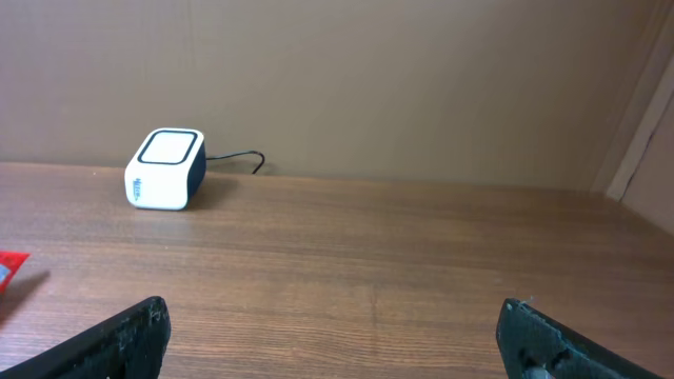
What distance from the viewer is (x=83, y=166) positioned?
611 mm

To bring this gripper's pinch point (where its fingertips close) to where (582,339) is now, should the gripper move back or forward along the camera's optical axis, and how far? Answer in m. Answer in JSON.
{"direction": "back", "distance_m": 0.026}

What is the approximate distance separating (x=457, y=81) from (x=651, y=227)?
0.39m

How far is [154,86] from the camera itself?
574 millimetres

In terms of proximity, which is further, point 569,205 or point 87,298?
point 569,205

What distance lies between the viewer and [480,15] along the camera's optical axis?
52.6 cm

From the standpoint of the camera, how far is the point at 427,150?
619mm

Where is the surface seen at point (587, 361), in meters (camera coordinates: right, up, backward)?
(0.047, -0.032, -0.062)

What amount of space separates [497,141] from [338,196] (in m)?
0.30

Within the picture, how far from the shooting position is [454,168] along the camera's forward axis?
635 millimetres

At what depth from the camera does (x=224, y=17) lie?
1.735 feet

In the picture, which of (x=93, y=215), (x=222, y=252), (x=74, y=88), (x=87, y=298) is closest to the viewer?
(x=87, y=298)

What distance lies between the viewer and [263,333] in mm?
311

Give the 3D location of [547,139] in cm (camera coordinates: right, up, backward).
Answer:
(38.3, 8.8, -60.9)

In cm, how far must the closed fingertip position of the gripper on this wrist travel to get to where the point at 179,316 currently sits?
28.3

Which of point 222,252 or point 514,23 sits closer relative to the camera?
point 222,252

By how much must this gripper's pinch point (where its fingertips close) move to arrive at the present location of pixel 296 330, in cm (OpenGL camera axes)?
(-3.4, -9.7, -22.1)

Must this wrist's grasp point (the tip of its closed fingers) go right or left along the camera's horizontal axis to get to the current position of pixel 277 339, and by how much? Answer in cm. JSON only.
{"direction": "left", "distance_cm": 5.0}

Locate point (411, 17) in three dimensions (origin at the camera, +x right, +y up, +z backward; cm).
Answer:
(12.0, 26.6, -52.8)

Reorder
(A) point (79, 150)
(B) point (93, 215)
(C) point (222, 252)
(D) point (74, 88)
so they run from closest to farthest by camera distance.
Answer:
(C) point (222, 252) < (B) point (93, 215) < (D) point (74, 88) < (A) point (79, 150)

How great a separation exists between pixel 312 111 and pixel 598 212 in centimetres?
51.9

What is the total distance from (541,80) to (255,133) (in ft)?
1.63

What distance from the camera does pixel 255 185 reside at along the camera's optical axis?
58.8cm

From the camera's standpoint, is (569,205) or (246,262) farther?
(569,205)

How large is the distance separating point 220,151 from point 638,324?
0.62 metres

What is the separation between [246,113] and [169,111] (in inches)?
5.35

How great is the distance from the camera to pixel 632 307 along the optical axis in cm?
37.2
